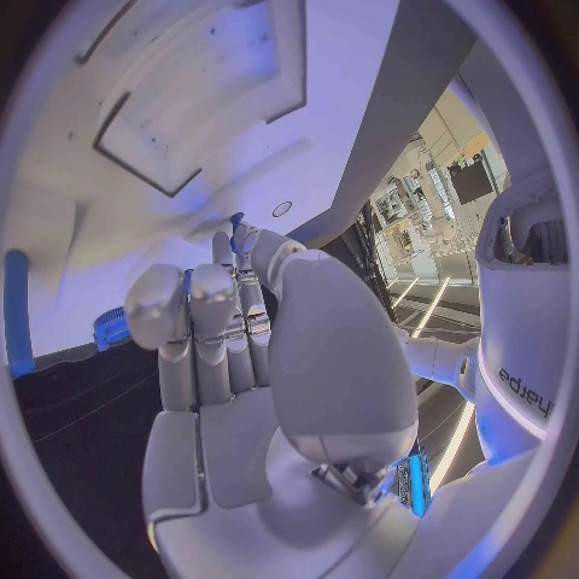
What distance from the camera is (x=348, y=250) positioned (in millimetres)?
665

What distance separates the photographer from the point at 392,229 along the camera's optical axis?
8.626 feet

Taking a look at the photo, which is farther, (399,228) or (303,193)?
(399,228)

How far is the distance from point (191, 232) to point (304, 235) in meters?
0.262

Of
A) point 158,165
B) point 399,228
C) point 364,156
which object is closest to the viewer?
point 158,165

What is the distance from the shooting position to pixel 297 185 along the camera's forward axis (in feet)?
0.477

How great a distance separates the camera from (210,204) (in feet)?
0.337

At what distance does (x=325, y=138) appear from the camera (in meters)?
0.102

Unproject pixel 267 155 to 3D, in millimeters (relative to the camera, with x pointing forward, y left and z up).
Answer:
(91, 11, 69)

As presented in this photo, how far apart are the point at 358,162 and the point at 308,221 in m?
0.116

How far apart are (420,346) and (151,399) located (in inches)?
41.63

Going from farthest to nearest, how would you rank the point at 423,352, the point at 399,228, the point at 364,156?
1. the point at 399,228
2. the point at 423,352
3. the point at 364,156

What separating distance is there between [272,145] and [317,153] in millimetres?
51

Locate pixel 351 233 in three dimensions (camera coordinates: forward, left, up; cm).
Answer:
(68.0, -30.3, 20.0)

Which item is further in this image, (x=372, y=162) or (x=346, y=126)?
(x=372, y=162)

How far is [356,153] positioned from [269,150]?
112 millimetres

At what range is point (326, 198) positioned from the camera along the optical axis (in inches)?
8.43

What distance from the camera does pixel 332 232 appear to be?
484 millimetres

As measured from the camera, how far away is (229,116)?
44mm

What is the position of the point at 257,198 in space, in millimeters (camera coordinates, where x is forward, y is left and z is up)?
(129, 22, 61)

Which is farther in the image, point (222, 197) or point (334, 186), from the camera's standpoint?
point (334, 186)

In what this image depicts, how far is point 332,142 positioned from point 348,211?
0.275 metres

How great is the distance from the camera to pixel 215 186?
0.091 meters
